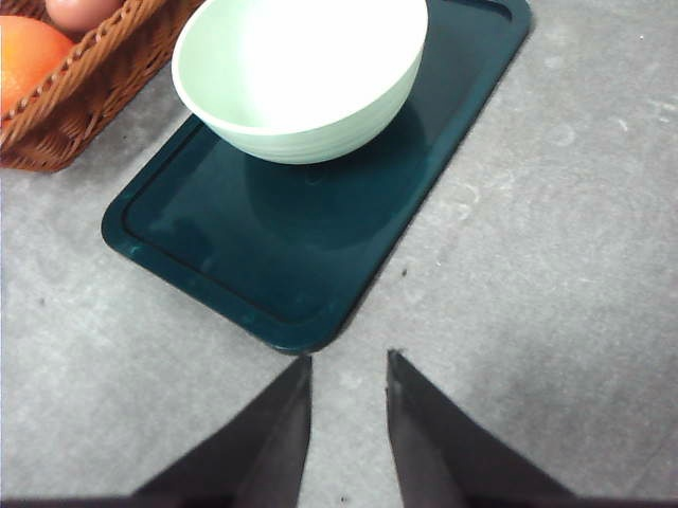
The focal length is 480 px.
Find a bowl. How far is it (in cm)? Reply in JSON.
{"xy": [298, 79], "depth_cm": 29.9}
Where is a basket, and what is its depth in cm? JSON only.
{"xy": [50, 126], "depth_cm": 28.2}
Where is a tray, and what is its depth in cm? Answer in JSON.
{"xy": [279, 246], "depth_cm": 25.8}
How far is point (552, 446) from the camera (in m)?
0.197
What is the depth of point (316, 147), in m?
0.230
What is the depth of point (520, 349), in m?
0.217
